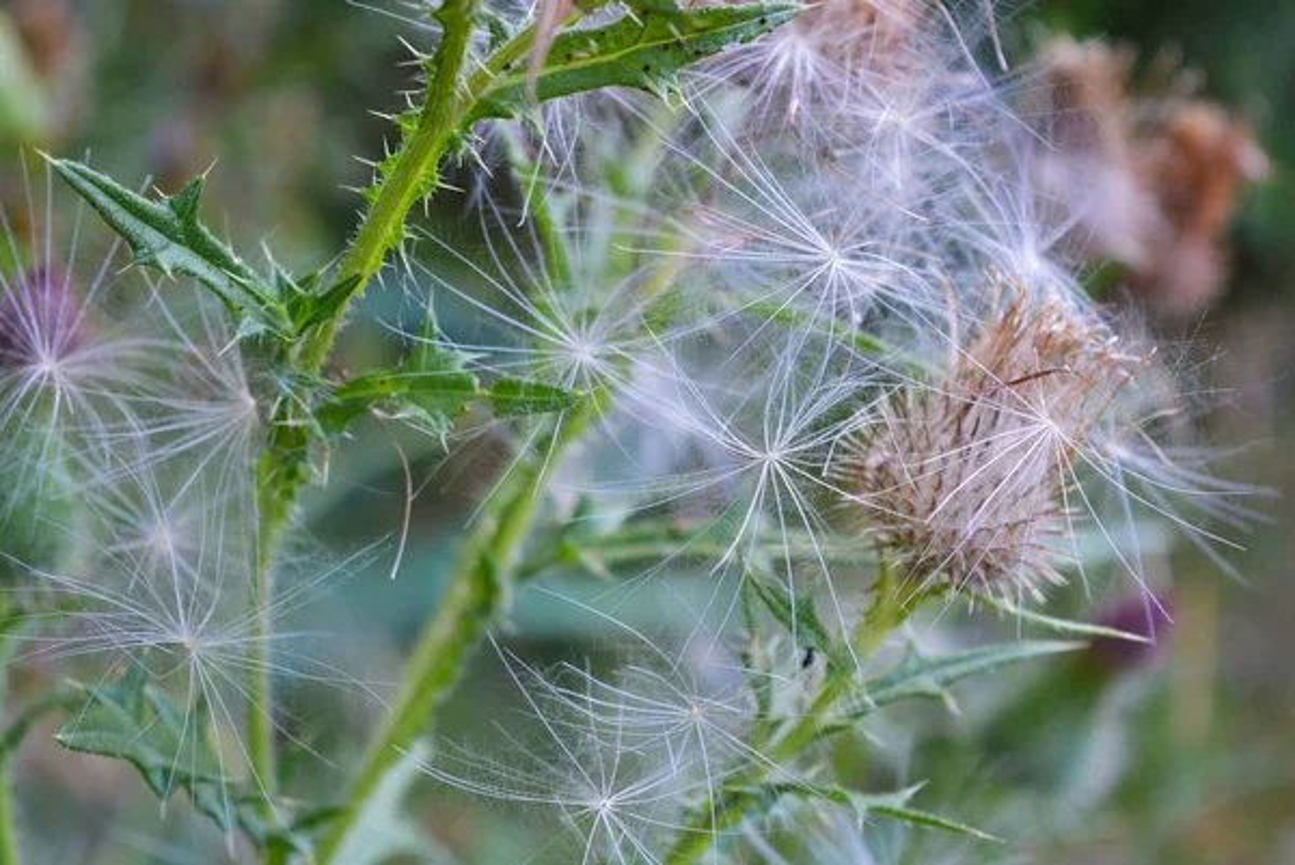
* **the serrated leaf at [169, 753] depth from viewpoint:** 21.3 cm
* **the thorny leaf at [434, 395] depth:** 20.2 cm
